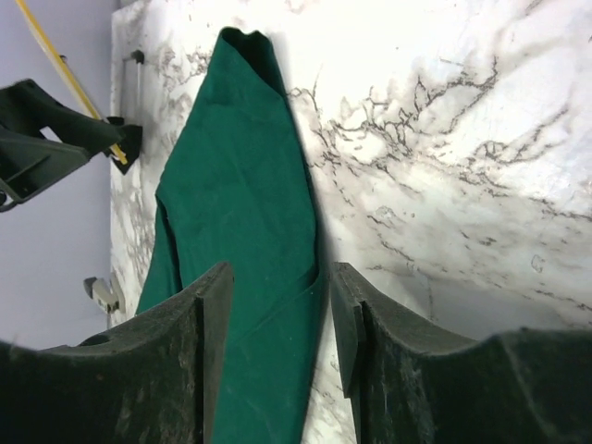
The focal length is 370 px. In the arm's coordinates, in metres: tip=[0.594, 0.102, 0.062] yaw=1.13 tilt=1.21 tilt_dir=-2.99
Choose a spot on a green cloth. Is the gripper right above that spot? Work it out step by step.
Green cloth: at (235, 203)
Spot straight below the gripper: (348, 263)
Offset right in the image ≈ -0.115 m
Offset up in the image ≈ 0.034 m
Image right, in the arm's axes = (cos(yaw), sin(yaw)) = (cos(1.13), sin(1.13)) = (0.427, 0.904)
Image up, in the arm's axes = (-sin(yaw), cos(yaw)) = (-0.904, 0.427)
Move = offset right * image right + offset up * image up = -0.115 * (0.427, 0.904) + 0.034 * (-0.904, 0.427) = (-0.080, -0.089) m
New position = tip + move = (0.594, 0.102) + (-0.080, -0.089) = (0.514, 0.013) m
Distance to move = sqrt((-0.080)^2 + (-0.089)^2) = 0.120 m
Lined up (within 0.02 m)? 0.120 >= 0.02, so no
